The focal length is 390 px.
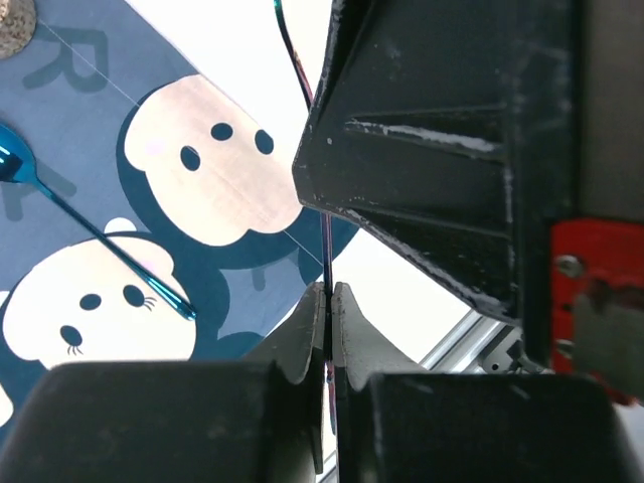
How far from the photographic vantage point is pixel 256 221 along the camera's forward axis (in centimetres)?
31.5

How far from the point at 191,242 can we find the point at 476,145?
11.01 inches

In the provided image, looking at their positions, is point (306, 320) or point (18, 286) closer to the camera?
point (306, 320)

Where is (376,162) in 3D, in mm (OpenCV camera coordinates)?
(11, -17, 84)

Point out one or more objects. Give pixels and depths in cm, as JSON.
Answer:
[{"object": "blue spoon", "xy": [100, 237], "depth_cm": 29.6}]

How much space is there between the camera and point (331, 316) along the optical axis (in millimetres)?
109

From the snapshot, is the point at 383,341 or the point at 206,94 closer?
the point at 383,341

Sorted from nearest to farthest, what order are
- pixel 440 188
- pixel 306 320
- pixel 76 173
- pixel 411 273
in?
pixel 440 188 → pixel 306 320 → pixel 76 173 → pixel 411 273

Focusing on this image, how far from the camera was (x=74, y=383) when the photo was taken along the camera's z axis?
34 mm

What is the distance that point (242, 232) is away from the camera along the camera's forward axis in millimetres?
314

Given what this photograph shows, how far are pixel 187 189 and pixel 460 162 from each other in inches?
10.63

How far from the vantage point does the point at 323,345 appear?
0.088 m

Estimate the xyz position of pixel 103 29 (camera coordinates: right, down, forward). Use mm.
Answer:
(-159, -151, 276)

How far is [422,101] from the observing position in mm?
68

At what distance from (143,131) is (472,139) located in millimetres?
287

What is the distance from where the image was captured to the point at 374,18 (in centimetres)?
6.9

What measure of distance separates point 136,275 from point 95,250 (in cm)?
3.5

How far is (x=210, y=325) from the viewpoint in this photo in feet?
1.051
